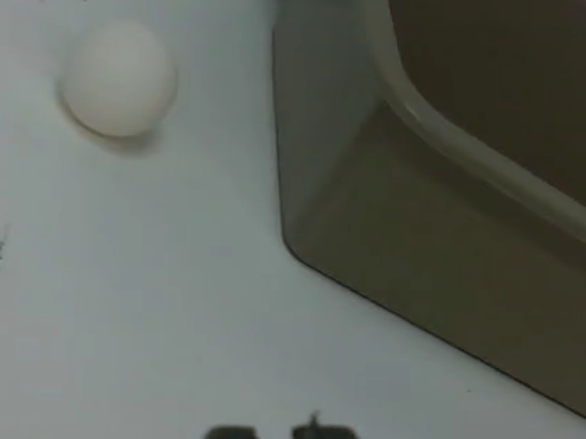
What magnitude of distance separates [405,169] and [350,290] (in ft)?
0.252

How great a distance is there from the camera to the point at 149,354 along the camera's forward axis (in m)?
0.379

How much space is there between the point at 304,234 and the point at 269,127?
0.080 m

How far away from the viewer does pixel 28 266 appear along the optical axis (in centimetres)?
36.8

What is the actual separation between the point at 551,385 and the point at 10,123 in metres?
0.237

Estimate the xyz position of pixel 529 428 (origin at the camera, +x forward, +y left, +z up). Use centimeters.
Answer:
(50.0, -9.3, -8.2)

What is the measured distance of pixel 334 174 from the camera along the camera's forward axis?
43.8 centimetres

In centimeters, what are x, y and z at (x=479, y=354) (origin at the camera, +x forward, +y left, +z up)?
(49.1, -7.2, -5.2)

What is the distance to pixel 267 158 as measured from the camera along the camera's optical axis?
50.4 cm

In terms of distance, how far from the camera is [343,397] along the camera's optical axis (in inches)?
16.95

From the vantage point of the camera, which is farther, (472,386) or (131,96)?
(472,386)

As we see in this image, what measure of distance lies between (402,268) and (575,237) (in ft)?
0.211

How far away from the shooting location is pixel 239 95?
0.523m

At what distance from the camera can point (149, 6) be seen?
522mm

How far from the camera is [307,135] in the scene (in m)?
0.479

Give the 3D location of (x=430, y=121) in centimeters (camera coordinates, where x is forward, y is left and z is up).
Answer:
(39.3, -4.3, 3.0)

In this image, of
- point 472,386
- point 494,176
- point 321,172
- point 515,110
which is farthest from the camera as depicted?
point 515,110

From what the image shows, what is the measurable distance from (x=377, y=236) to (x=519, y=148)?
0.229 m

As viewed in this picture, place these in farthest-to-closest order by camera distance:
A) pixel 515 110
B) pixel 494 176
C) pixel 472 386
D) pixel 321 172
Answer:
pixel 515 110, pixel 472 386, pixel 321 172, pixel 494 176

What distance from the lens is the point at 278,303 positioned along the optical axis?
441 millimetres

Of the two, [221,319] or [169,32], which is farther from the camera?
[169,32]

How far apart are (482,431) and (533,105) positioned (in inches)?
8.48

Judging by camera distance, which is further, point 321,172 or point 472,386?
point 472,386
